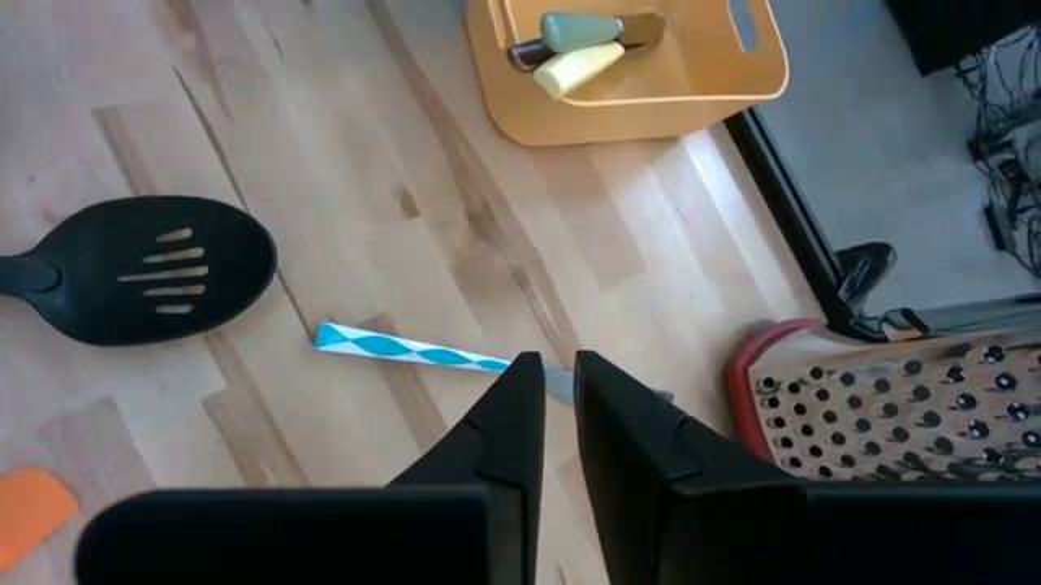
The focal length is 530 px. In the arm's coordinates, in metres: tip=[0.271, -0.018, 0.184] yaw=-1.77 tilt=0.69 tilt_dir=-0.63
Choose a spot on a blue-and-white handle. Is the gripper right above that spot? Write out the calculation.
Blue-and-white handle: at (337, 338)
Going straight down, the gripper lands at: (419, 408)
Offset right in the picture ≈ -0.047 m
Offset up in the picture ≈ 0.033 m
Picture right, in the arm's axes = (cos(yaw), sin(yaw)) = (cos(-1.77), sin(-1.77)) = (-0.198, -0.980)
Picture up, in the arm's axes = (-sin(yaw), cos(yaw)) = (0.980, -0.198)
Move = offset right * picture right + offset up * picture up = -0.047 * (-0.198, -0.980) + 0.033 * (0.980, -0.198) = (0.042, 0.040) m
Goal = tip + move = (0.271, -0.018) + (0.042, 0.040) = (0.313, 0.022) m
Length of the move = sqrt(0.042^2 + 0.040^2) = 0.058 m
Lined up (within 0.02 m)? 0.058 >= 0.02, so no
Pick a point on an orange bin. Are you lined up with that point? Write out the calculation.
Orange bin: at (703, 59)
Going straight down, the gripper lands at: (419, 408)
Offset right in the picture ≈ 0.200 m
Offset up in the picture ≈ 0.264 m
Picture right, in the arm's axes = (cos(yaw), sin(yaw)) = (cos(-1.77), sin(-1.77)) = (-0.198, -0.980)
Picture up, in the arm's axes = (-sin(yaw), cos(yaw)) = (0.980, -0.198)
Move = offset right * picture right + offset up * picture up = 0.200 * (-0.198, -0.980) + 0.264 * (0.980, -0.198) = (0.219, -0.248) m
Goal = tip + move = (0.271, -0.018) + (0.219, -0.248) = (0.490, -0.266) m
Length of the move = sqrt(0.219^2 + (-0.248)^2) = 0.331 m
Lined up (within 0.02 m)? 0.331 >= 0.02, so no
